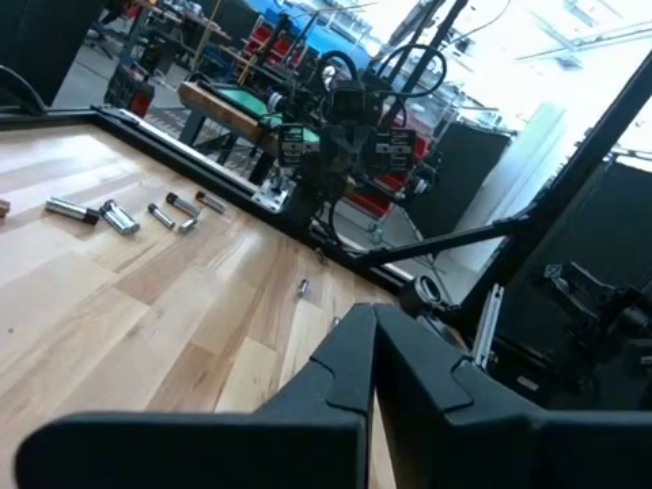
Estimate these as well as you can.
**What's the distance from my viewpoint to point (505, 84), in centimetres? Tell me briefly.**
From where the picture was taken, point (505, 84) is about 491.1 cm away.

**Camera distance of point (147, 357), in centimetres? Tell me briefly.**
Looking through the camera, point (147, 357) is about 34.0 cm away.

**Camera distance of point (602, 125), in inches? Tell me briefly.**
From the viewpoint of this photo, point (602, 125) is 27.3 in away.

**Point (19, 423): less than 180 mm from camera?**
No.

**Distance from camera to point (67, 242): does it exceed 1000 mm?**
No.

